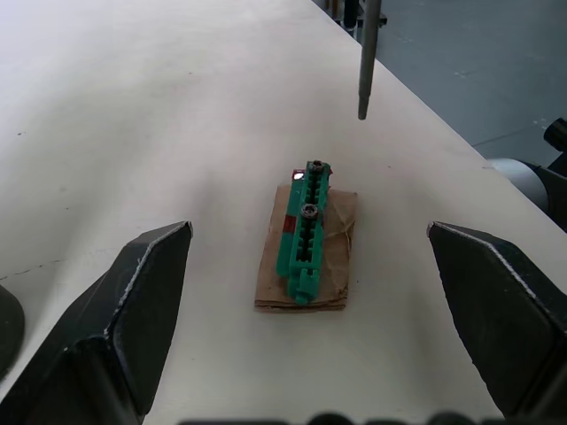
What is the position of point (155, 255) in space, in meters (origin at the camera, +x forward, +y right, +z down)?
(0.074, -0.027, 0.009)

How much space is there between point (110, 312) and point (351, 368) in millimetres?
62

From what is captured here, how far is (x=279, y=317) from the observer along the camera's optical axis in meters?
0.102

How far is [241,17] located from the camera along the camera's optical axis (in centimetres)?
26.9

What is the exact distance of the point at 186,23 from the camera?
26.5cm

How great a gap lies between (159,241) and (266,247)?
4.3 cm

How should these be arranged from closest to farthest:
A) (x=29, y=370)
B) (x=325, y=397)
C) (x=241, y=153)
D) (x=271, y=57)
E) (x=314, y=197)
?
(x=29, y=370) < (x=325, y=397) < (x=314, y=197) < (x=241, y=153) < (x=271, y=57)

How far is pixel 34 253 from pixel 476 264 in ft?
0.458

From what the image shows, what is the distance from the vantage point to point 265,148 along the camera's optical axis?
0.510 feet

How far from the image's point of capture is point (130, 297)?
0.063 metres

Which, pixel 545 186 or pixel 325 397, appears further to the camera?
pixel 545 186

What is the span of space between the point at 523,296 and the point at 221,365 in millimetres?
72

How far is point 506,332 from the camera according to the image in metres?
0.067

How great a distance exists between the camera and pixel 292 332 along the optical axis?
3.88 inches

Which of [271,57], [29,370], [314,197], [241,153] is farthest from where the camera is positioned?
[271,57]

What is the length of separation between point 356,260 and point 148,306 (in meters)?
0.068

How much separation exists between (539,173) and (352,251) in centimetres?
24.4

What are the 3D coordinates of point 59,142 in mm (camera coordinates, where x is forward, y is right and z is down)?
(167, -108, -34)

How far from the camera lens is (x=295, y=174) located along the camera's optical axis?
4.91 inches

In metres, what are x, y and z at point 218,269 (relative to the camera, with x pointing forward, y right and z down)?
(0.114, -0.021, 0.019)

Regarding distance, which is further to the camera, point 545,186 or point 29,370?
point 545,186

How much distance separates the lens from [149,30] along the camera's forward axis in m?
0.258

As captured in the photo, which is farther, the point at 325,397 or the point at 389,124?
the point at 389,124
